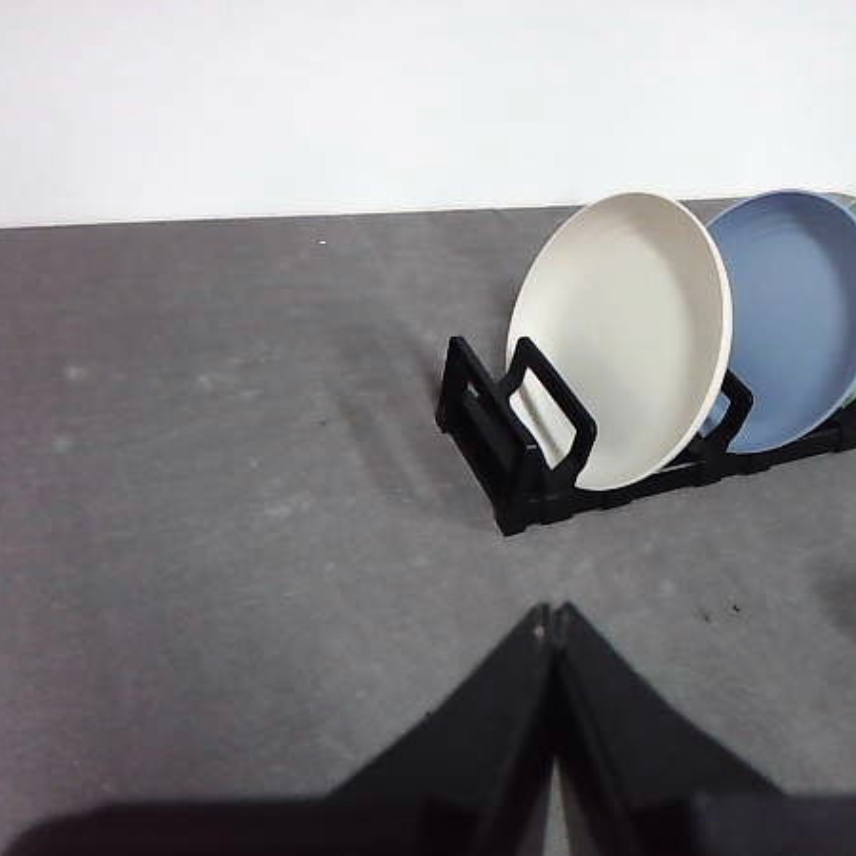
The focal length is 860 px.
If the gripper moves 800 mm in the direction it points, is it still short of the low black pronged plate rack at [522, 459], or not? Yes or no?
no
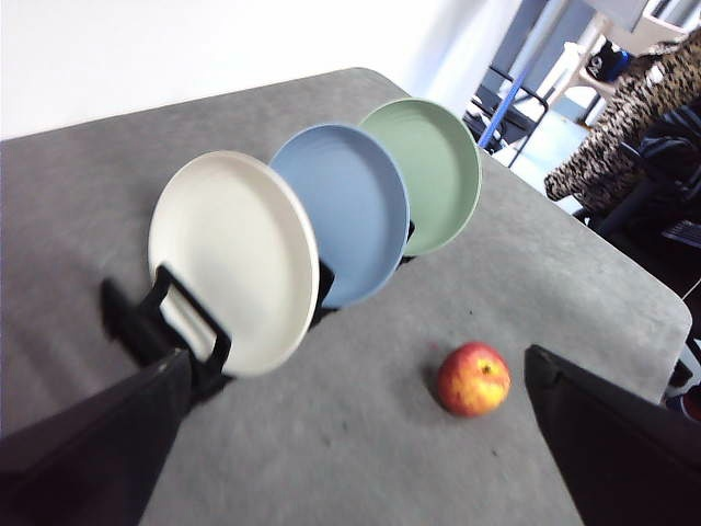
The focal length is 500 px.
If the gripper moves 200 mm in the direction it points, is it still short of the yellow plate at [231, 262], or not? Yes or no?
yes
